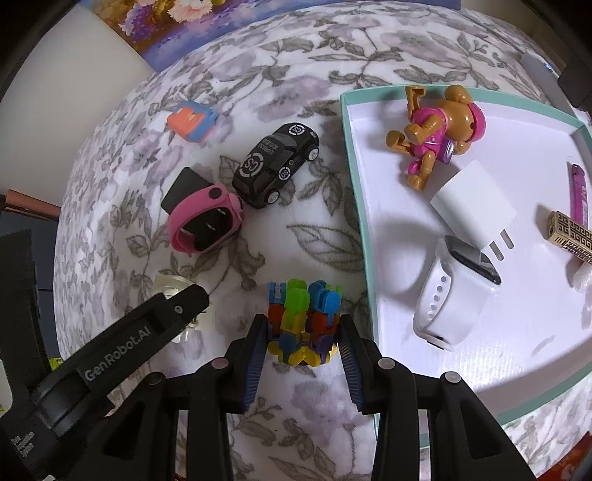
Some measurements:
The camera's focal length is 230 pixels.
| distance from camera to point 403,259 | 13.0 cm. |
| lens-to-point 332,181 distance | 15.1 cm. |
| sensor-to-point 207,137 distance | 19.3 cm. |
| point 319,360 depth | 10.4 cm. |
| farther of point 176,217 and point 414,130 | Point 176,217. |
